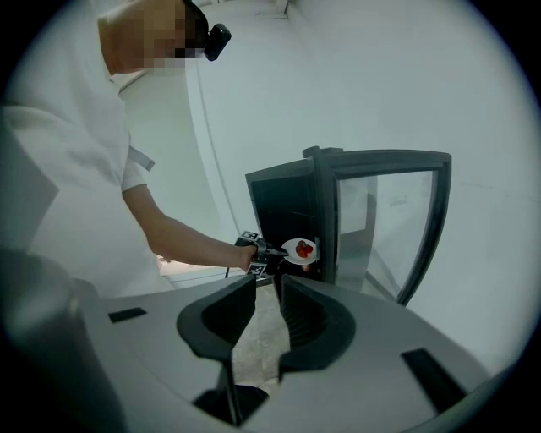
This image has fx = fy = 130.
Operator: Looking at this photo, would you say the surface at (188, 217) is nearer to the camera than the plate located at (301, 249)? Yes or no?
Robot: No.
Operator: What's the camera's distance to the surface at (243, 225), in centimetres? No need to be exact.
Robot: It's 101 cm away.
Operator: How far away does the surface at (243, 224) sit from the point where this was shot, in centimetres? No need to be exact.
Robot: 101 cm or so.
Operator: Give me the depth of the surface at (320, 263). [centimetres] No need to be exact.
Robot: About 25 cm from the camera.
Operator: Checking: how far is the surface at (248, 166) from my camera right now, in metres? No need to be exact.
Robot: Its depth is about 0.89 m.
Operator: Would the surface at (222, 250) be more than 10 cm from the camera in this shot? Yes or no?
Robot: Yes.
